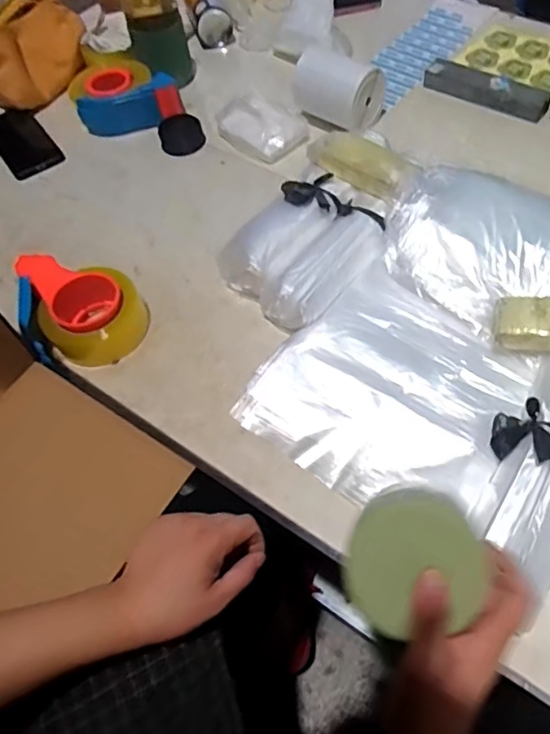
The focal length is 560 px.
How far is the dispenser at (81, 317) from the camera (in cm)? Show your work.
Opposite edges: (17, 258), (142, 340)
True span ≈ 17.9 cm
Span in pixels = √((142 − 17)² + (340 − 258)²) = 149 px
Depth = focal length × true span ÷ span in pixels = 560 × 17.9 ÷ 149 = 67.3 cm
